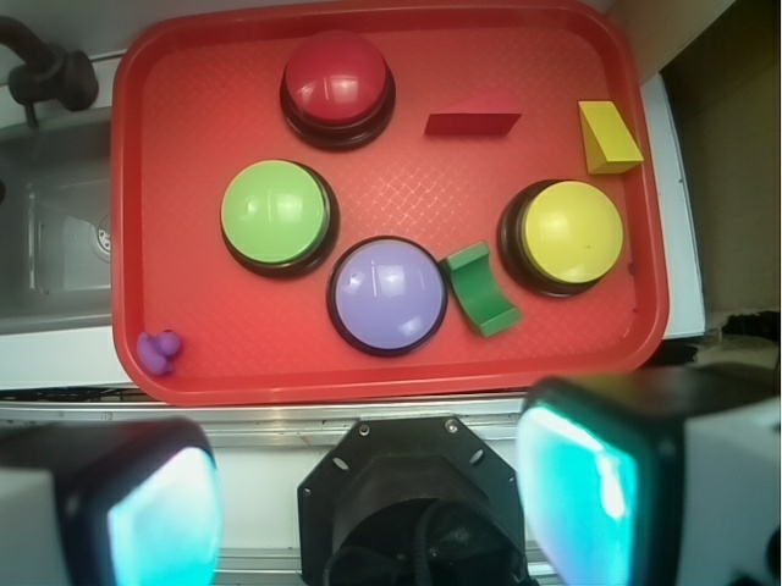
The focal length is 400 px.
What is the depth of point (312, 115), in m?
0.29
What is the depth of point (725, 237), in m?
0.29
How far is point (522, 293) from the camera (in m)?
0.30
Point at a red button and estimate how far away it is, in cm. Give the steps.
Location: (335, 72)
Opposite edges: (287, 65), (382, 89)
Size in pixels = √((382 − 287)² + (89 − 65)²) = 98 px
Real size ≈ 7.3 cm
Distance = focal length × real size / size in pixels = 400 × 7.3 / 98 = 29.8 cm
